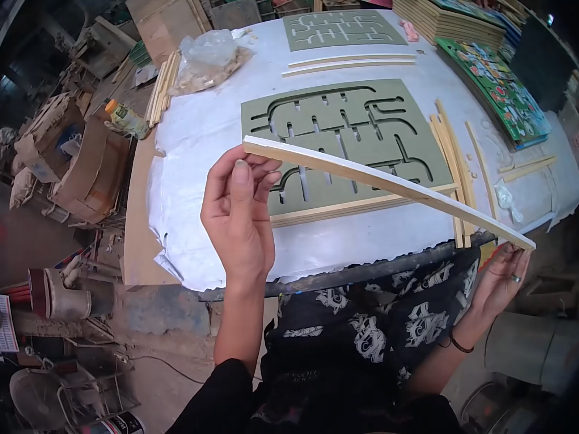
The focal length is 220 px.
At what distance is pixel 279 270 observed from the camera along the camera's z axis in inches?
15.29

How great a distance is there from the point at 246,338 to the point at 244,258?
6.00 inches

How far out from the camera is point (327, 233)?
0.394 m

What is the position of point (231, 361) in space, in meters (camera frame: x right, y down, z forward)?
(-0.090, 0.237, 0.297)

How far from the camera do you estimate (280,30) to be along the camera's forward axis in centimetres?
58.0

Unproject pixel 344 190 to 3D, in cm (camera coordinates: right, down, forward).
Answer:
(9.5, -4.7, 37.9)

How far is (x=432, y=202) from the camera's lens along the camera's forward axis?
0.172m

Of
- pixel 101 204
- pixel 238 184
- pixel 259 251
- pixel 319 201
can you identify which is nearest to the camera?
pixel 238 184

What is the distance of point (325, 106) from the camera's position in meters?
0.438

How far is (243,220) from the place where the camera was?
7.88 inches

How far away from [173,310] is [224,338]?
3.244 ft

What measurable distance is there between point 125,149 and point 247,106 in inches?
40.28

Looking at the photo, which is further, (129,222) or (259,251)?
(129,222)

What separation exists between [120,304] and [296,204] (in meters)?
1.460

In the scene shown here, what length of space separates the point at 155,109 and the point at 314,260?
63.0 cm

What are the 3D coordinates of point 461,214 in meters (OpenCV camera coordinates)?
(0.167, -0.002, 0.168)

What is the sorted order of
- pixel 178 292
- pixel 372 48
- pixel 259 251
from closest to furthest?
1. pixel 259 251
2. pixel 372 48
3. pixel 178 292

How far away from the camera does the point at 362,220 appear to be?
1.275ft

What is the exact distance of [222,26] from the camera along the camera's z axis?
127.7 centimetres

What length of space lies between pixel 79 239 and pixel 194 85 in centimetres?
162.7

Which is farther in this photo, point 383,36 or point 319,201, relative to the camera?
point 383,36

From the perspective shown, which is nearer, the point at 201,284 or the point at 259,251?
the point at 259,251

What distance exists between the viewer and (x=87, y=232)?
126.5 cm
